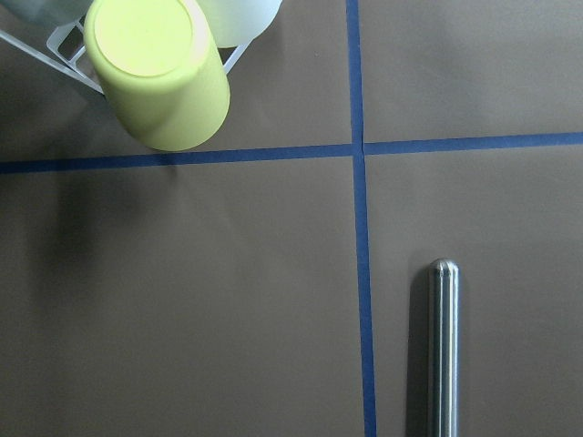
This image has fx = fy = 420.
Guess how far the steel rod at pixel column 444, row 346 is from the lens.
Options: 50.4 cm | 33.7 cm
33.7 cm
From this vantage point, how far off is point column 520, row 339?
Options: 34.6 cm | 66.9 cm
34.6 cm
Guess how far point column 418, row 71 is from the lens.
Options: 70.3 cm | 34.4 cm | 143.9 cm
34.4 cm
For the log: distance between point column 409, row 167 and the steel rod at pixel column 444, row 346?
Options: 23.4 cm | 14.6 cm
14.6 cm
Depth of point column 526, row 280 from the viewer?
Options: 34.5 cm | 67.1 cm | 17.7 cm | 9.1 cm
34.5 cm
